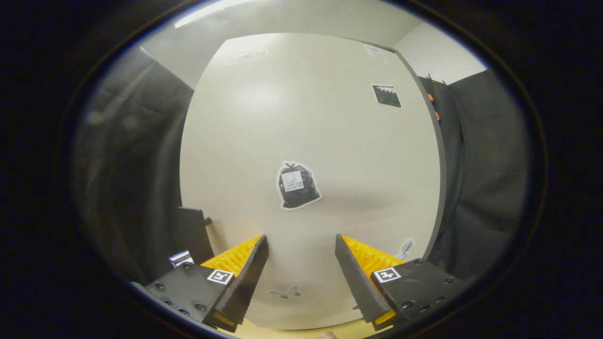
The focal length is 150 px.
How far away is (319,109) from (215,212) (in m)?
0.17

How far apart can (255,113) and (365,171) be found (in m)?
0.14

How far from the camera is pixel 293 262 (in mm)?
146

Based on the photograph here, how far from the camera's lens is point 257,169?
0.15 meters

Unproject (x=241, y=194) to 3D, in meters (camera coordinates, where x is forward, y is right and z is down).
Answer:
(0.149, -0.066, 0.022)

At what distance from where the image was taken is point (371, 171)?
0.497 feet

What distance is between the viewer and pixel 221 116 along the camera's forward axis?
0.494 feet

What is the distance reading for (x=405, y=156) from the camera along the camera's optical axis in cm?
15.3

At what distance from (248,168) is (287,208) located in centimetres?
6.1

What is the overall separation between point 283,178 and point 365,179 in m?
0.08

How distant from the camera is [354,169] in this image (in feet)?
0.50

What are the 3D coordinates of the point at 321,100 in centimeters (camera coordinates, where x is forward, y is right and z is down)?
(15.4, 1.8, -9.7)

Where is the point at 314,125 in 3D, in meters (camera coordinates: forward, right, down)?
(0.153, 0.009, -0.060)

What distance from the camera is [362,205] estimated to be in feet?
0.49

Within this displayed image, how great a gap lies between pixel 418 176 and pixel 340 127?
11.6cm

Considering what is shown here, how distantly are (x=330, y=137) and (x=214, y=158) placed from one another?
129 millimetres

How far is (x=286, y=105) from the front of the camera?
0.502 feet

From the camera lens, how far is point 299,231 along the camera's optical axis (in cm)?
14.8
